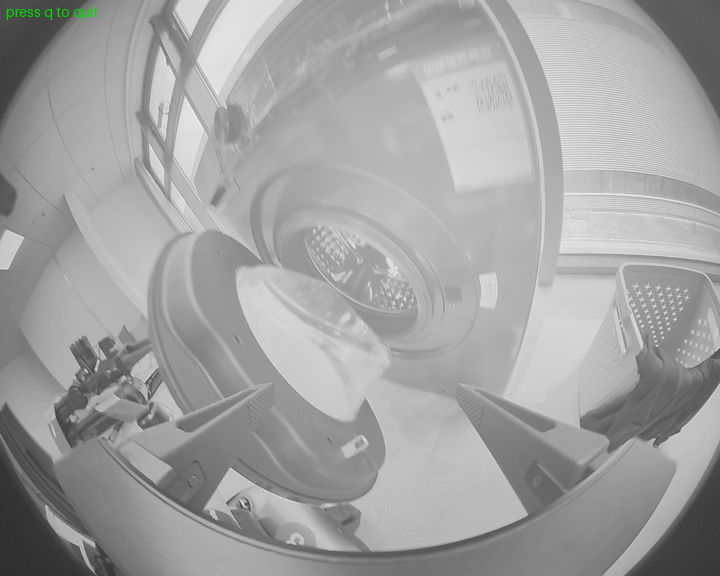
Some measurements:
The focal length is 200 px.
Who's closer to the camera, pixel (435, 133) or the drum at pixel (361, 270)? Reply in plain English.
The nearer one is pixel (435, 133).

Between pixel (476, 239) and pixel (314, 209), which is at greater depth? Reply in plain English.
Pixel (314, 209) is farther.

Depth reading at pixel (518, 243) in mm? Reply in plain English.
142 mm from the camera.

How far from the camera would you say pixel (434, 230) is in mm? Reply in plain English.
Estimated at 179 mm.

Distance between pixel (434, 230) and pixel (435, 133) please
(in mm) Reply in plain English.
Around 87 mm, point to point.

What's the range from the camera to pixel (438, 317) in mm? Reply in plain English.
274 mm.

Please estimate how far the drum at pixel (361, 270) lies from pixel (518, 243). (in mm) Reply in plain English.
About 568 mm.

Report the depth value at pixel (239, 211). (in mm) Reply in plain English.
Close to 320 mm.

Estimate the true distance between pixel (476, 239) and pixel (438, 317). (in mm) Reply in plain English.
That's roughly 144 mm.

